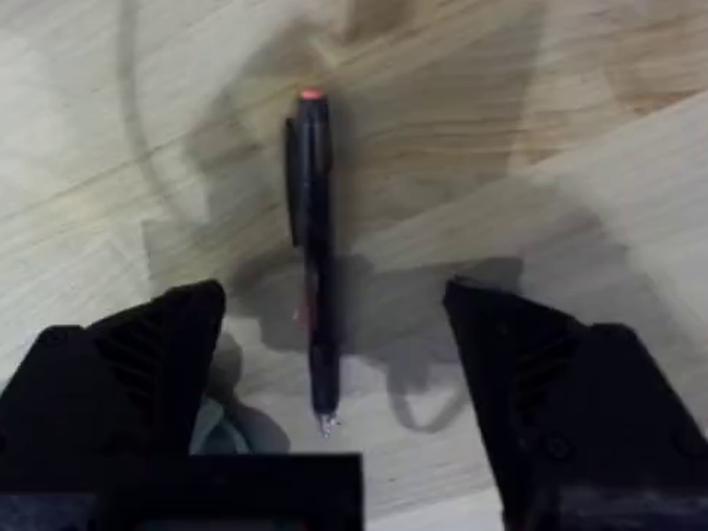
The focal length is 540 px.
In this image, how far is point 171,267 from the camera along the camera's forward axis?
0.681 ft

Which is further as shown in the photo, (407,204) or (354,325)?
(354,325)

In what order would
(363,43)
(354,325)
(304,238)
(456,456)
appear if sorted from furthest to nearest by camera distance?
(456,456) → (354,325) → (304,238) → (363,43)

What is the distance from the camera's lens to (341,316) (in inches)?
8.36

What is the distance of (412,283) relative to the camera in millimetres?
204

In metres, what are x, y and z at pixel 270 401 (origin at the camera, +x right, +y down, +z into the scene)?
(-0.036, 0.059, 0.234)

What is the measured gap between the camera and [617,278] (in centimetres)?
19.8

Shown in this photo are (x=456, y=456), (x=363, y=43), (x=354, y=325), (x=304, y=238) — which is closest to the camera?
(x=363, y=43)

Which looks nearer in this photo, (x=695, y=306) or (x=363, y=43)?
(x=363, y=43)

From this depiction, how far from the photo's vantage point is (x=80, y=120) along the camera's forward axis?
0.604 ft

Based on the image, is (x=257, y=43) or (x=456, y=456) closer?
(x=257, y=43)

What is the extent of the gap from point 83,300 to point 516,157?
176 millimetres

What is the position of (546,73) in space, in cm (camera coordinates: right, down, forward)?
(5.9, -6.0, 16.9)

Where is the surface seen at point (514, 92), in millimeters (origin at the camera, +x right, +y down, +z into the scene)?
(50, -55, 172)

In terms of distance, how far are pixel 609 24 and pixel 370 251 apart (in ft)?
0.339

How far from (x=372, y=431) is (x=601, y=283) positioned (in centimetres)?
11.2

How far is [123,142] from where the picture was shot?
187 millimetres

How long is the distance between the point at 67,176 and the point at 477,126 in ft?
0.482

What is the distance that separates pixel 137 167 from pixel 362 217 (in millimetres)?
83

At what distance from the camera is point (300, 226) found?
7.42 inches

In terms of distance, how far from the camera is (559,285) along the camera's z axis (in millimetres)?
200

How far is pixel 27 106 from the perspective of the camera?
18.3cm

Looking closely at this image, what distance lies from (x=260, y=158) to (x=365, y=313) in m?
0.071
